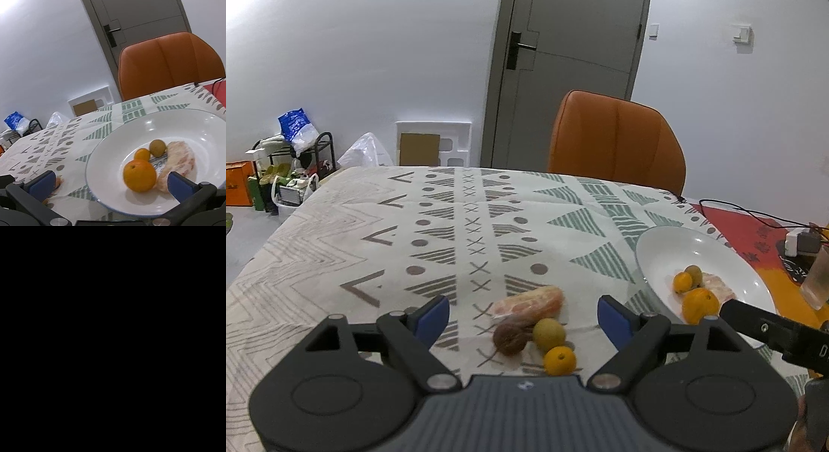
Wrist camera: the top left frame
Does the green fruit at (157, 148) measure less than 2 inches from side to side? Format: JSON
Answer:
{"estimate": true}
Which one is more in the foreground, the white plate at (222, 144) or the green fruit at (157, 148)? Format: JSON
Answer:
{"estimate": "white plate"}
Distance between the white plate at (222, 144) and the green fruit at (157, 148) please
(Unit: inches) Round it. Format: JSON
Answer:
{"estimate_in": 4}
